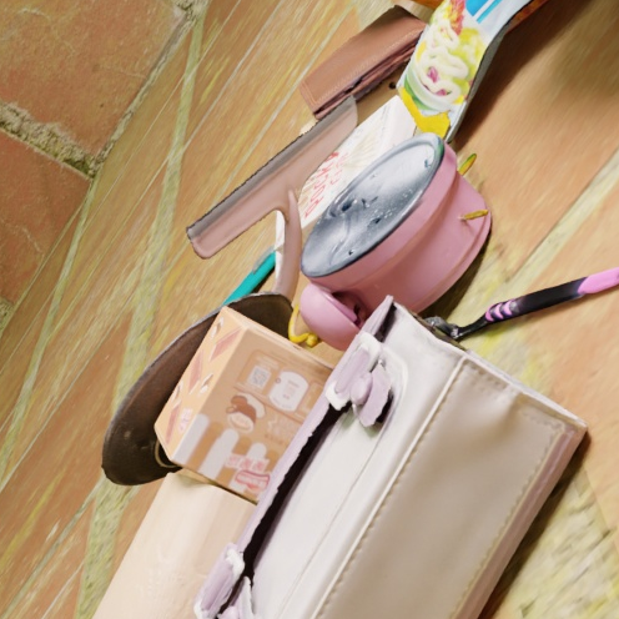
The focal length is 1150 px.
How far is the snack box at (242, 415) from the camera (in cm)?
73.3
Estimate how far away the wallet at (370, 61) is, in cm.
96.9
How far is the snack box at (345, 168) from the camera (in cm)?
94.2
